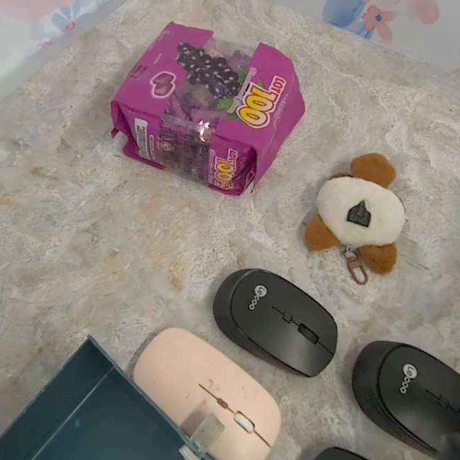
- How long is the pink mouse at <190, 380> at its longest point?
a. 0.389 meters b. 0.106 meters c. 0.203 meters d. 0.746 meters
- b
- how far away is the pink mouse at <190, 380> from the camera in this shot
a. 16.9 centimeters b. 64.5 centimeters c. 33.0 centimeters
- c
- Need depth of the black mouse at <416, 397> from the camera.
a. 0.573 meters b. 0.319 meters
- b
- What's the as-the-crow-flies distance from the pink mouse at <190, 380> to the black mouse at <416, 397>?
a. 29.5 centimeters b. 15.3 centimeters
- b
